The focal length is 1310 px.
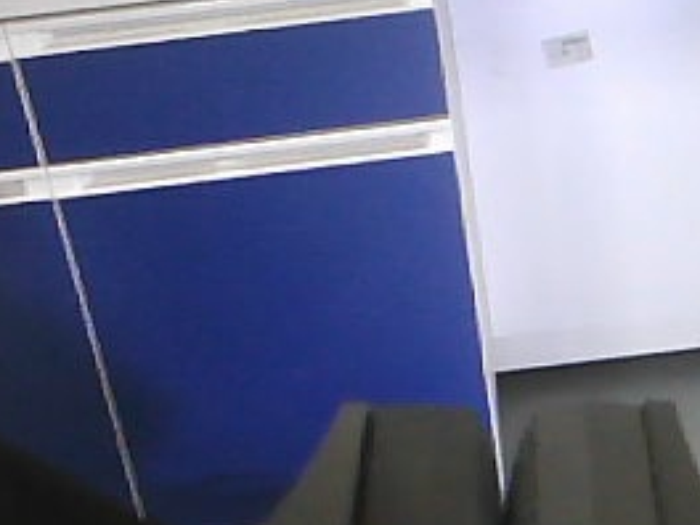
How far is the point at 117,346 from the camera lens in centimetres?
139.6

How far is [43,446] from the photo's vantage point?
4.769 feet

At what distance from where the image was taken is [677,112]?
1616 mm

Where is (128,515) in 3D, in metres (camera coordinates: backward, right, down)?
(-1.112, -0.176, 0.203)

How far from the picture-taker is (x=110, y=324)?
1385mm

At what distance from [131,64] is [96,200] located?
0.480 ft

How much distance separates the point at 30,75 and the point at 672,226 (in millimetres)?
843

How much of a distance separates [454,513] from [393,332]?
1.274 m

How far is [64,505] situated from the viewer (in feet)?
3.470

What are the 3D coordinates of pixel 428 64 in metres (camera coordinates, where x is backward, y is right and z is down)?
(-1.238, 0.073, -0.188)

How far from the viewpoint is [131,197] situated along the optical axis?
1319 mm

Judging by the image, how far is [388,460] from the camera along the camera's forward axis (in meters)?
0.108

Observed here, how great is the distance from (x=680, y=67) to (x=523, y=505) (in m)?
1.563

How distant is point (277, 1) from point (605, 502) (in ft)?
3.785

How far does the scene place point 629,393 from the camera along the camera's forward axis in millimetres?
1730

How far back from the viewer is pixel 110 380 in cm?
141.9

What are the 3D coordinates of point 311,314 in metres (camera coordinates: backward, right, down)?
(-1.367, -0.039, 0.053)

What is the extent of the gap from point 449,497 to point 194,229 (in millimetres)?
1239
